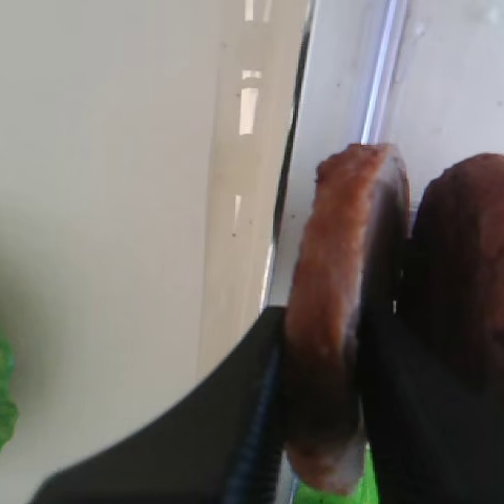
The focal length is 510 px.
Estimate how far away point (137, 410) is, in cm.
20.7
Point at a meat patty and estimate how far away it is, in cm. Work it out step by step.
Pixel: (356, 231)
Edges: (307, 483), (371, 146)
Apparent size = sqrt((371 - 307)^2 + (483 - 146)^2) = 343 px
Actual size ≈ 7.1 cm
Depth = focal length * actual size / apparent size = 510 * 7.1 / 343 = 10.6 cm
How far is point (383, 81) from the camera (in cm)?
17.1
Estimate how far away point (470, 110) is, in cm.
17.4
